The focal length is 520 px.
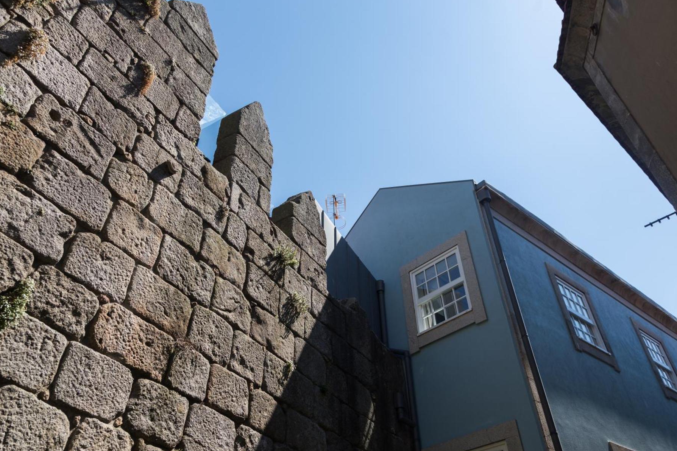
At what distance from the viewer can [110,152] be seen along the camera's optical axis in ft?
10.4

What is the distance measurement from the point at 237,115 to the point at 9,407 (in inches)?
119

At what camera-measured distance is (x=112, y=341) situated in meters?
2.73

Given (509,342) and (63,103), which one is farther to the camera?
(509,342)

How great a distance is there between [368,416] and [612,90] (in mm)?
4070

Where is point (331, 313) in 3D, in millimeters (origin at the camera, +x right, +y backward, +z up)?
(-66, -4902, -840)

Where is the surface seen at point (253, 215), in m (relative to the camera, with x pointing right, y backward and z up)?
(-0.71, -4.31, 0.08)

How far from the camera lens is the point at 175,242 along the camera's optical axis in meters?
3.42

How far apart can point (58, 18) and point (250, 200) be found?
185cm

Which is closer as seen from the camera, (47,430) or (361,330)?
(47,430)

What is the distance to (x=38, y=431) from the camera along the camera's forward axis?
89.7 inches

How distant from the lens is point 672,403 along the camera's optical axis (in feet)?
29.2

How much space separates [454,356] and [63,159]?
5328 millimetres

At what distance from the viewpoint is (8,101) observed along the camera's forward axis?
8.82ft

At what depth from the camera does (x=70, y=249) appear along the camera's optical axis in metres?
2.72

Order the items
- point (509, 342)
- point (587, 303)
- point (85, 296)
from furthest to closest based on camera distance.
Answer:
point (587, 303) → point (509, 342) → point (85, 296)

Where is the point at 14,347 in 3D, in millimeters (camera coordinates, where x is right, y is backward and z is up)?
(-1439, -2314, -542)

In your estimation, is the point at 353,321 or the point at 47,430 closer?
the point at 47,430

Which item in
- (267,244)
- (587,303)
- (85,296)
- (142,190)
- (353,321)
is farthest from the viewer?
(587,303)

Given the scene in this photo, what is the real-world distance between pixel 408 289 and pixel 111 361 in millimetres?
5734

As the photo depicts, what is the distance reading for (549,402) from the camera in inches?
234

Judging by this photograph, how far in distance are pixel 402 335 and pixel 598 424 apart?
2755mm

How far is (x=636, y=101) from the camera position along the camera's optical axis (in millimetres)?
4809
